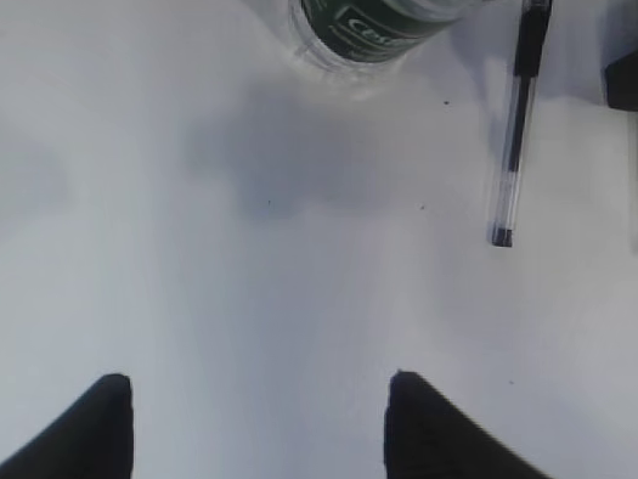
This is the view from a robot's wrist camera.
With x set to the bottle near (x=350, y=32)'s center column, would img[:, x:] contain the pen near (x=536, y=7)'s center?
(A) yes
(B) no
(A)
With x increasing rightward in the image, would sorting the list [the pen near (x=536, y=7), the bottle near (x=350, y=32)] by descending x leave it unchanged?
(A) yes
(B) no
(A)
